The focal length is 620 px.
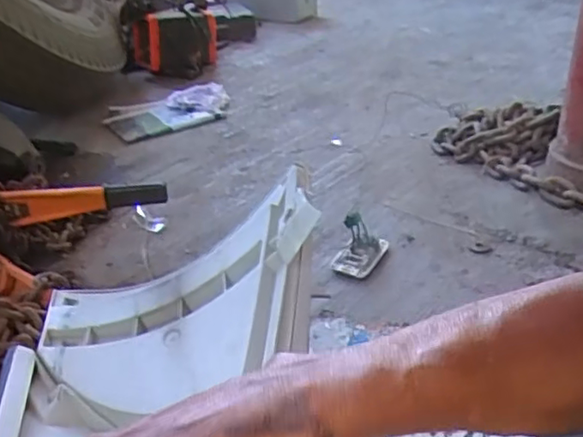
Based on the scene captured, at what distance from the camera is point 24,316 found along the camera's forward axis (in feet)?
2.683

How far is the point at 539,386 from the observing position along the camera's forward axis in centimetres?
29.6

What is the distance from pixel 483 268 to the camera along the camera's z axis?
977mm

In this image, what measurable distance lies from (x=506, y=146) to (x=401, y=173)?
0.200 m

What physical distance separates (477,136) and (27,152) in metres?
0.876

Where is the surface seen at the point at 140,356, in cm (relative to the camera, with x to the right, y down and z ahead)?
(-16.3, 14.8, 66.2)

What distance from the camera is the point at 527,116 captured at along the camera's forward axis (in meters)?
1.141

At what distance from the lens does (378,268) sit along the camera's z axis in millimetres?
977

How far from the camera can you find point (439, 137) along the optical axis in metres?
1.283

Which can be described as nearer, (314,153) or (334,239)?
(334,239)

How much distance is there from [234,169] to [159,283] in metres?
0.560

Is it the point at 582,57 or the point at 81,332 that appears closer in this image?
the point at 81,332

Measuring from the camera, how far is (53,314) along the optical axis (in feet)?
2.343

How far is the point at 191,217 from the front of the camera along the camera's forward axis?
113.2cm

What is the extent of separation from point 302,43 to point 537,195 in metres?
0.977

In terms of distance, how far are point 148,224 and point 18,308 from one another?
0.328m

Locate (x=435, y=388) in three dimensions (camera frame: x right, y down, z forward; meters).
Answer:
(0.065, 0.077, 0.279)

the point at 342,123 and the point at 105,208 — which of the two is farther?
the point at 342,123

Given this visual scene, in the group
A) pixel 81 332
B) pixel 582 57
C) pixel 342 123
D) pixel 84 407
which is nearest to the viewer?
pixel 84 407

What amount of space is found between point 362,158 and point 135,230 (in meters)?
0.488

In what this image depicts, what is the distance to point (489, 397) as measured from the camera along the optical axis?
29.0 cm

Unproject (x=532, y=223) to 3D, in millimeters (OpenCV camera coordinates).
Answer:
(399, 8, 1023)

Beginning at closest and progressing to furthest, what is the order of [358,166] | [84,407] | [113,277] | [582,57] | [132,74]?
[84,407] < [582,57] < [113,277] < [358,166] < [132,74]
